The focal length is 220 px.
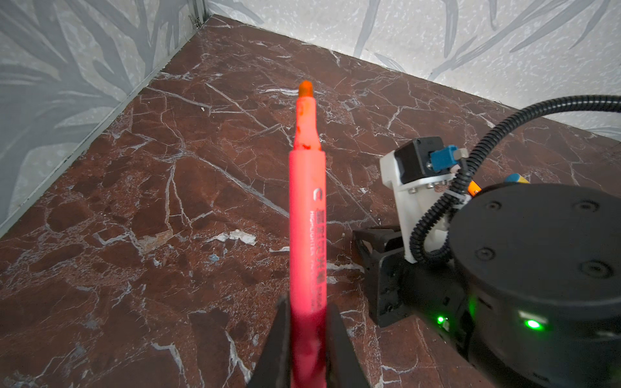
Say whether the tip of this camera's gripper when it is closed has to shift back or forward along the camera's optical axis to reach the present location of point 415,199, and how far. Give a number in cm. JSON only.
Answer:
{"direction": "forward", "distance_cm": 9.0}

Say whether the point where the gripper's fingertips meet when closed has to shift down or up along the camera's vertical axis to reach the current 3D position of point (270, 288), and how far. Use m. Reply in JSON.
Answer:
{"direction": "down", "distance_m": 0.047}

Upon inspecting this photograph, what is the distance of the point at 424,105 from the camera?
0.48 metres

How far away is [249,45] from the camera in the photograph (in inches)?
18.30

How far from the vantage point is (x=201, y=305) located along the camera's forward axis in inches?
8.62

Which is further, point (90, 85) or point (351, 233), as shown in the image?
point (90, 85)

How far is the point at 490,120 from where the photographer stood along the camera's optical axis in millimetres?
504

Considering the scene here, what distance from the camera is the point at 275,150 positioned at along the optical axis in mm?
336

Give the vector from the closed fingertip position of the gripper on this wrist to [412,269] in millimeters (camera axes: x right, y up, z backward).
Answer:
(85, -8, -86)

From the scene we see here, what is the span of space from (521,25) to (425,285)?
622 mm

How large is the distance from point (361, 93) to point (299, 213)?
44.2 cm

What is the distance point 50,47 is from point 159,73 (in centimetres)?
12.0

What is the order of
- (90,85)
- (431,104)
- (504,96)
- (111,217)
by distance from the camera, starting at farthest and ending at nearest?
1. (504,96)
2. (431,104)
3. (90,85)
4. (111,217)

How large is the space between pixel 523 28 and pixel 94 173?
81.4 centimetres

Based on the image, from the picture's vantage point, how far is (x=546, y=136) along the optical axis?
519mm

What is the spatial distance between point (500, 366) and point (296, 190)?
0.468ft

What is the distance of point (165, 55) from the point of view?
46.3 centimetres

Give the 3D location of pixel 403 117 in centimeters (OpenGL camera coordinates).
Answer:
(19.2, 14.4, -44.5)

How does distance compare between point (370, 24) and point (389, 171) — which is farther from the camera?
point (370, 24)

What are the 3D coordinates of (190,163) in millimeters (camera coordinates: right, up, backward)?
(-162, 37, -296)

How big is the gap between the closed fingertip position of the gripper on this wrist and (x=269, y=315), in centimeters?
15.4

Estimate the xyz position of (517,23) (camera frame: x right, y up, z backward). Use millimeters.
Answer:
(445, 340, -468)

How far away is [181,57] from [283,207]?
0.34 metres

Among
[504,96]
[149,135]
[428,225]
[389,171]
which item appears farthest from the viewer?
[504,96]

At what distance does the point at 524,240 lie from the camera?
0.295ft

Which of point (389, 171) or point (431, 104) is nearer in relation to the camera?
point (389, 171)

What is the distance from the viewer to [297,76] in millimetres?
442
